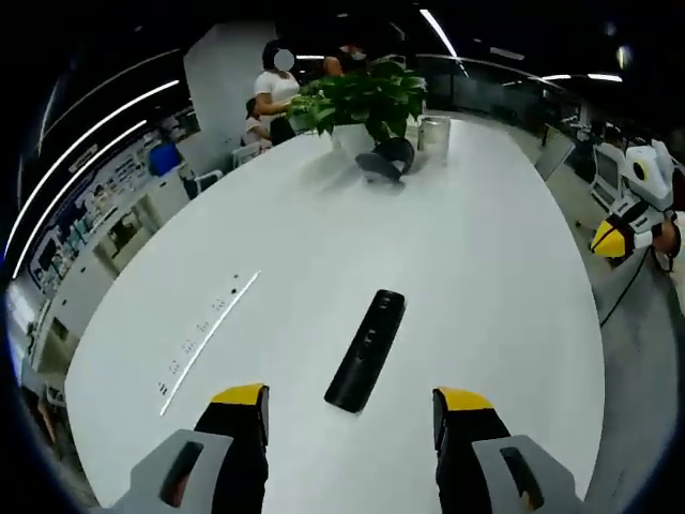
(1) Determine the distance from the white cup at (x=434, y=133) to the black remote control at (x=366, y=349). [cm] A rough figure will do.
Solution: Just about 61cm.
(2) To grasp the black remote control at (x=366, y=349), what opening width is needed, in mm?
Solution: Around 43mm across.
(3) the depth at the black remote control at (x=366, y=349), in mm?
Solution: 236mm.
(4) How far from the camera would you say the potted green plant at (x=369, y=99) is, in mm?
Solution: Depth: 415mm.
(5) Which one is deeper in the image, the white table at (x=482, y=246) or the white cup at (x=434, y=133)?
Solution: My answer is the white cup.
